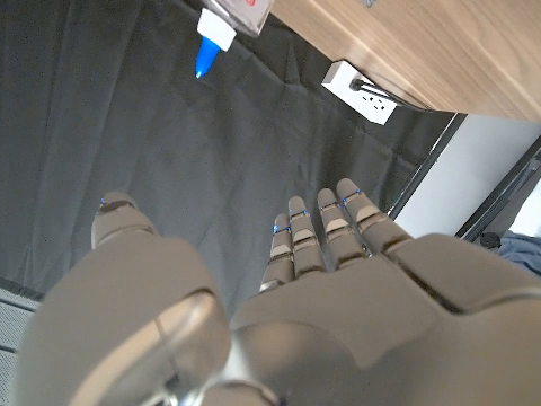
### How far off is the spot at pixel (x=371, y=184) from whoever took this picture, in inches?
Around 23.7 in.

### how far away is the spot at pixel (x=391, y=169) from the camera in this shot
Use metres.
Around 0.590 m.

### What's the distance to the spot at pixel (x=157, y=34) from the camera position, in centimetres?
Around 48.7 cm.

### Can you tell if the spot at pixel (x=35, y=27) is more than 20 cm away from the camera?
Yep.

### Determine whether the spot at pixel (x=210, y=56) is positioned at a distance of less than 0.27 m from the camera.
Yep.

